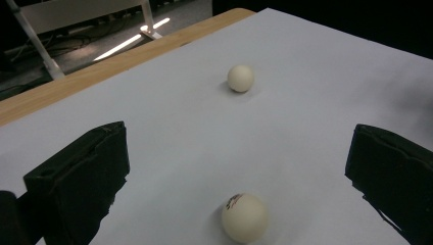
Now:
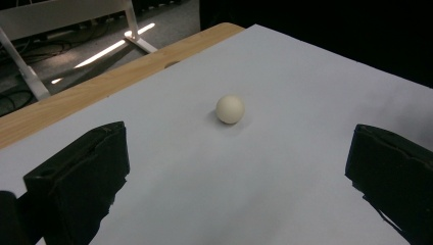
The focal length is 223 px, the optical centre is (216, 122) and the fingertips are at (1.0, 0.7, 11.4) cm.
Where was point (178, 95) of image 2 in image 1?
[192, 68]
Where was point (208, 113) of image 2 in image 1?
[220, 84]
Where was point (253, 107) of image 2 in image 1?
[263, 79]
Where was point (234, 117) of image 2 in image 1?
[244, 86]
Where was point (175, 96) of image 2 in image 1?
[189, 69]
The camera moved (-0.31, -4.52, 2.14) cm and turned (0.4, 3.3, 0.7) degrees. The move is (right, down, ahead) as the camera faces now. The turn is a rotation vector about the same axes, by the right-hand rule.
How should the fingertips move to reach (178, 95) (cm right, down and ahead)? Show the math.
Same point in image 1: (192, 68)
Lens distortion: small
With the camera's turn undone = (192, 68) rotated by (-0.4, -3.3, -0.7) degrees = (178, 70)
Disparity in y = 70 - 95 = -25 px
Pixels from centre = 70 - 122 = -52 px
Depth = (focal length · move down - pixels from centre · move ahead) / disparity = (223 · (-4.52) - (-52) · 2.14) / (-25) = (-1007.96 - (-111.28)) / (-25) = -896.68 / (-25) = 35.9 cm
Right of the camera = (x - centre x) · depth / focal length = (178 - 216) · 35.9 / 223 = -6.1 cm
Down from the camera = (y - centre y) · depth / focal length = (95 - 122) · 35.9 / 223 = -4.3 cm
From the fingertips = (right, down, depth) - fingertips = (-6.1, -4.3, 35.9) - (1.0, 0.7, 11.4) = (-7.1, -5.0, 24.5) cm
Is that point where the fingertips would close? no
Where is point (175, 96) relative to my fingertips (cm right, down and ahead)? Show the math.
Same point in image 1: (189, 69)
Lens distortion: small
With the camera's turn undone = (189, 69) rotated by (-0.4, -3.3, -0.7) degrees = (175, 71)
Disparity in y = 71 - 96 = -25 px
Pixels from centre = 71 - 122 = -51 px
Depth = (focal length · move down - pixels from centre · move ahead) / disparity = (223 · (-4.52) - (-51) · 2.14) / (-25) = (-1007.96 - (-109.14)) / (-25) = -898.82 / (-25) = 36.0 cm
Right of the camera = (x - centre x) · depth / focal length = (175 - 216) · 36.0 / 223 = -6.6 cm
Down from the camera = (y - centre y) · depth / focal length = (96 - 122) · 36.0 / 223 = -4.2 cm
From the fingertips = (right, down, depth) - fingertips = (-6.6, -4.2, 36.0) - (1.0, 0.7, 11.4) = (-7.6, -4.9, 24.6) cm
Is that point where the fingertips would close? no
